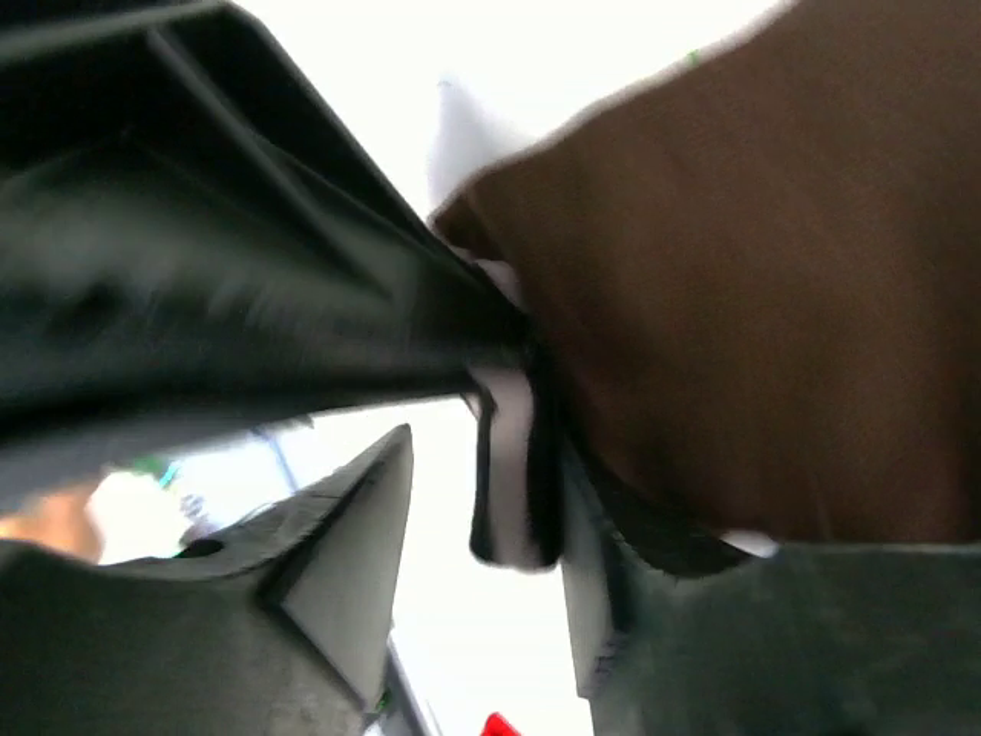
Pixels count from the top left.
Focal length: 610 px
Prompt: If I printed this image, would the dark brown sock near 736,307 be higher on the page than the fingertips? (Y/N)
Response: Y

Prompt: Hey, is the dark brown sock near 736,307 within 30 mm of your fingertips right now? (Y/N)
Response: N

